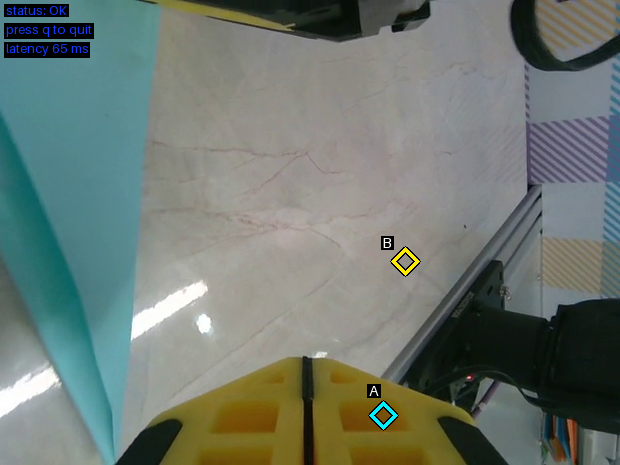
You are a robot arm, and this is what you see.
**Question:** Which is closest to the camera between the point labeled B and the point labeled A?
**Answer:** The point labeled A.

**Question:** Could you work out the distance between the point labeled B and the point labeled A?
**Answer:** 20.7 centimeters.

